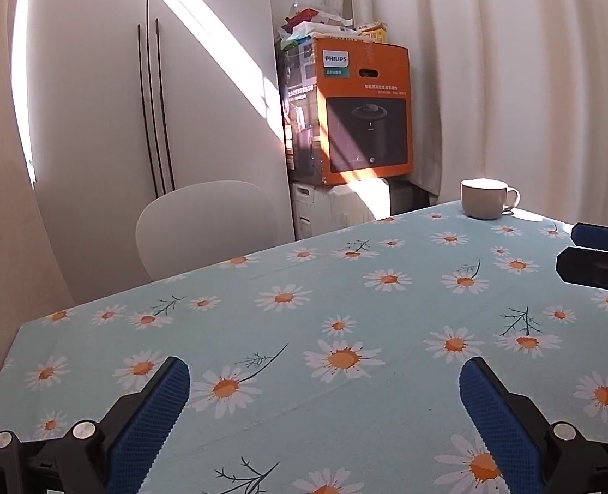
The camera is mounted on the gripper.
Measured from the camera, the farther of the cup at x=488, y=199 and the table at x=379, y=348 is the cup.
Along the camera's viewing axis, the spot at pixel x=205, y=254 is 88 centimeters out.
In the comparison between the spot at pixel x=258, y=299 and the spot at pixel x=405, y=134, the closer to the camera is the spot at pixel x=258, y=299.
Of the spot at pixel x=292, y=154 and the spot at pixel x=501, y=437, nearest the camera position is the spot at pixel x=501, y=437.
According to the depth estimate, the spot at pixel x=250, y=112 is 121 centimeters from the camera.
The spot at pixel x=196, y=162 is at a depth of 116 centimeters.
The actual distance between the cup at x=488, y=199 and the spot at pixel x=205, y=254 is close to 70 centimeters.
